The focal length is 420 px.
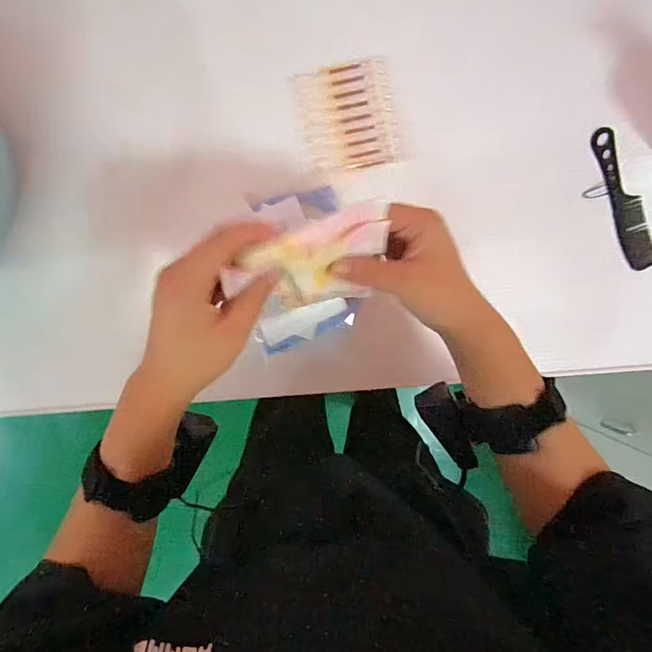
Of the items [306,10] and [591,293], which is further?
[591,293]

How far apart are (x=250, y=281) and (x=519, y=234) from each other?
0.426 meters

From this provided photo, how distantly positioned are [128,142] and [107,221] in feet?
0.265

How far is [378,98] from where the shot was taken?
0.423 metres

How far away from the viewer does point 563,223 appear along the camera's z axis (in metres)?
0.523

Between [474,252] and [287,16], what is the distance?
36.0cm

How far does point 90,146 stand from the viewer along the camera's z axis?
0.391 m

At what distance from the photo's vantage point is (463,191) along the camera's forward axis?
0.550 m

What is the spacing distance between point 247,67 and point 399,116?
0.188 meters

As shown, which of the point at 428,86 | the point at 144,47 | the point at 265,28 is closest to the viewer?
the point at 144,47

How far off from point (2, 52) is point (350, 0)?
357 millimetres

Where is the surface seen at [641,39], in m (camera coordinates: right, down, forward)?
(0.313, -0.286, 0.437)

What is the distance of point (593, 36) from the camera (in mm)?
453

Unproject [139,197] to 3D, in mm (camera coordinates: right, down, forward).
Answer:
(-191, -131, 415)

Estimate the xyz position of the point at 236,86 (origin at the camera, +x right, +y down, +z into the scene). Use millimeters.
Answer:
(-96, -256, 439)

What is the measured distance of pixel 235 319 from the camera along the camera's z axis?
0.259m

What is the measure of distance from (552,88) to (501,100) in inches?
2.01

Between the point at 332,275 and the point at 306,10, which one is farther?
the point at 306,10

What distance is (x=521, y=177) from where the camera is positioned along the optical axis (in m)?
0.525

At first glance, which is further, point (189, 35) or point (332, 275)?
point (189, 35)

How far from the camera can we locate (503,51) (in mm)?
481

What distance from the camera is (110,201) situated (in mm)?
410

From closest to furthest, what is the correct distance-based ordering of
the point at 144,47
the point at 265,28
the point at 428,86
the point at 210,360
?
the point at 210,360 → the point at 144,47 → the point at 265,28 → the point at 428,86
